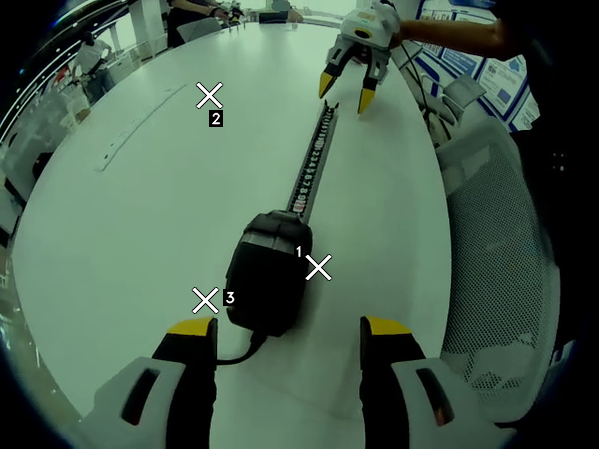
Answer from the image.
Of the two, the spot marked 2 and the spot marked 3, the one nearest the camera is the spot marked 3.
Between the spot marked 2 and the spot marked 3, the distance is 38.7 cm.
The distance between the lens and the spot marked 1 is 19.2 cm.
